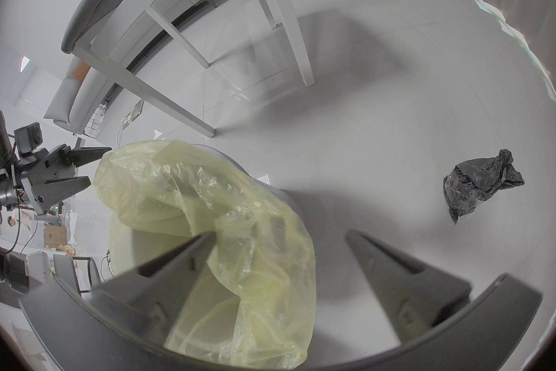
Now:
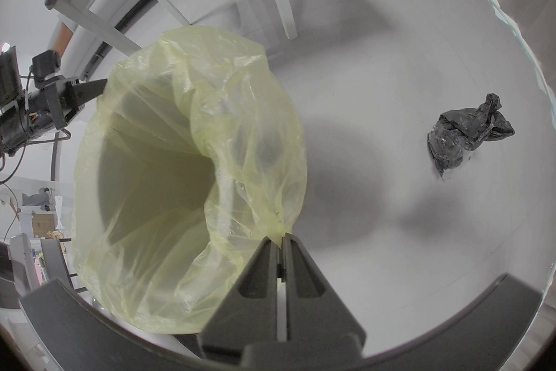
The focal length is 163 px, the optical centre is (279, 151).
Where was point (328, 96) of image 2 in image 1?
[347, 146]
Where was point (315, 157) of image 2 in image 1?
[335, 207]
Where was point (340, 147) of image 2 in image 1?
[360, 197]
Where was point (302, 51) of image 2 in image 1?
[320, 98]
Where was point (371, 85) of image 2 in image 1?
[388, 132]
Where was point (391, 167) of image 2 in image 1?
[408, 214]
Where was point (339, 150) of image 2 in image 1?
[358, 200]
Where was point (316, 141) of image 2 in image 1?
[337, 191]
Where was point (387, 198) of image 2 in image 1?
[405, 243]
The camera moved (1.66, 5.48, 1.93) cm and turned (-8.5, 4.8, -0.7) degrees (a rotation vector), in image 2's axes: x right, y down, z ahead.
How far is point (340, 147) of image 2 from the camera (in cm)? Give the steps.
Same point in image 1: (360, 197)
Lens distortion: too large to triangulate
Depth: about 30.3 cm
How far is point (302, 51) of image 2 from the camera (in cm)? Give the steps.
Same point in image 1: (320, 98)
Lens distortion: too large to triangulate
Depth: about 35.9 cm
